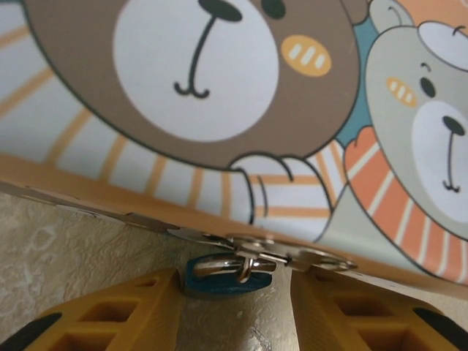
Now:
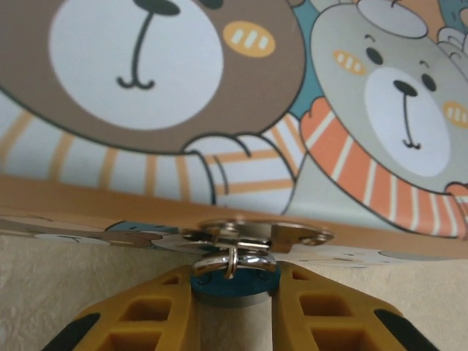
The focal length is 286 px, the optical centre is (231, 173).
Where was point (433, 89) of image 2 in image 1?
out of view
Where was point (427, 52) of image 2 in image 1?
out of view
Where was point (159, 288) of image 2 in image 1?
on the gripper
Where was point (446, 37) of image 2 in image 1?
out of view
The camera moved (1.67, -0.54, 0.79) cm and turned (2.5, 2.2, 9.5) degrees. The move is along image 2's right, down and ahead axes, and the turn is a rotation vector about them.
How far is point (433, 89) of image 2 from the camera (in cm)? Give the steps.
Same point in image 1: out of view, so can't triangulate
Estimated depth ~ 6.0 cm
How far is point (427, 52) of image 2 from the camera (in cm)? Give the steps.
Same point in image 1: out of view, so can't triangulate
Estimated depth ~ 6.3 cm
